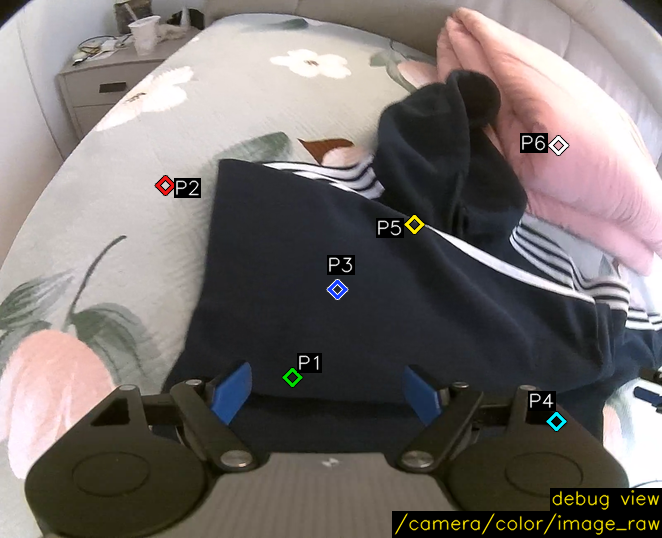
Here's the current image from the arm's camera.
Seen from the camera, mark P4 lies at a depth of 0.067 metres.
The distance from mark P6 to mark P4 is 0.356 metres.
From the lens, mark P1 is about 0.213 metres away.
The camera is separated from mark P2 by 0.259 metres.
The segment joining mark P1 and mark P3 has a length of 0.081 metres.
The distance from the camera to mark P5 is 0.281 metres.
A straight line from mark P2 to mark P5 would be 0.246 metres long.
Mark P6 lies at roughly 0.260 metres from the camera.
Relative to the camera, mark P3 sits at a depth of 0.253 metres.
